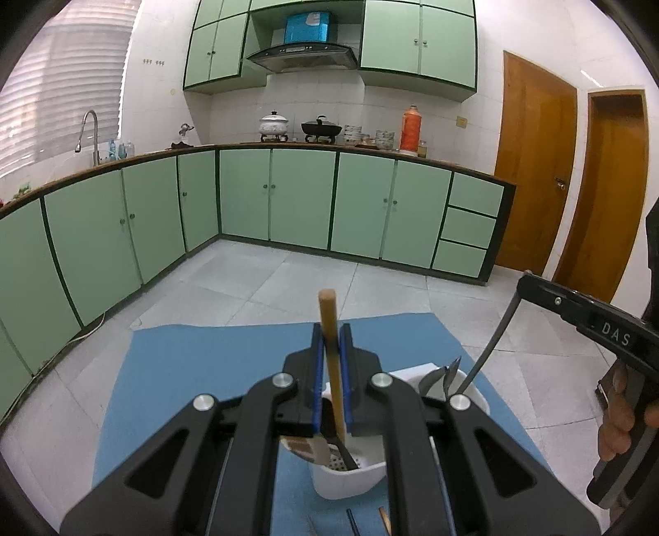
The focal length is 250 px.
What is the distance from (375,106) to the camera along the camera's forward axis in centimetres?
175.1

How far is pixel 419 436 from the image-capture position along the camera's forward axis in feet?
0.177

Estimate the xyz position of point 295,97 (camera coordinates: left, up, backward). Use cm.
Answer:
(31.6, 153.8, -184.2)

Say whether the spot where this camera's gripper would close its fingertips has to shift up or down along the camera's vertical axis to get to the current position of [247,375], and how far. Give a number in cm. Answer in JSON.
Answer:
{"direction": "down", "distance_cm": 11.1}

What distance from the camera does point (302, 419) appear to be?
67 mm

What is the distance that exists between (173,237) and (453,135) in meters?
2.262

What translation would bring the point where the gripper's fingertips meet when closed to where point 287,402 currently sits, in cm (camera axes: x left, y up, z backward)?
(1.4, -0.8, 5.7)

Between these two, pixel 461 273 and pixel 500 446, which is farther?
pixel 461 273

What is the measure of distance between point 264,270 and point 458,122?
1925mm

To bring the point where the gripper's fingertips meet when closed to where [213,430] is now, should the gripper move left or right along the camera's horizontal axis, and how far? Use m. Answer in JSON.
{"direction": "left", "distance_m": 0.035}

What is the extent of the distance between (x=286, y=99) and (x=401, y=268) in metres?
1.771

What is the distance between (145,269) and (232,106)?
1784mm

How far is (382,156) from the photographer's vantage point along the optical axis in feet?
4.747

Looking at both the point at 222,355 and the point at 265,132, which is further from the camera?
the point at 265,132

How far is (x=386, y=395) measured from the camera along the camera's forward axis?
0.236 feet

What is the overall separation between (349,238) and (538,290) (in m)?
1.646

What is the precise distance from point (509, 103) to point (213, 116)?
2.841m

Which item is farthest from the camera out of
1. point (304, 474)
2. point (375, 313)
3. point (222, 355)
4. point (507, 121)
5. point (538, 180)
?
point (538, 180)

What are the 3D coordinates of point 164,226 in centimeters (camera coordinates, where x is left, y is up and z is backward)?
(105.7, 28.9, -133.8)

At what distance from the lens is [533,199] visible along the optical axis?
5.702 ft

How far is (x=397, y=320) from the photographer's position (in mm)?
468

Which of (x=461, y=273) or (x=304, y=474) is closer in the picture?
(x=304, y=474)

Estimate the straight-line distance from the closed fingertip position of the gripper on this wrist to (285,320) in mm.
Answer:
1134

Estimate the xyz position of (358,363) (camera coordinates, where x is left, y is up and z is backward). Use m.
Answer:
(-0.010, -0.036, -0.095)

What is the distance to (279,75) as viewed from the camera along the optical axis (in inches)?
69.33

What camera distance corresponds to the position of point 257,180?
5.624ft

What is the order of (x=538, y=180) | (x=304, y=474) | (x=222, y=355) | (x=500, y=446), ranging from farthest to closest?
1. (x=538, y=180)
2. (x=222, y=355)
3. (x=304, y=474)
4. (x=500, y=446)
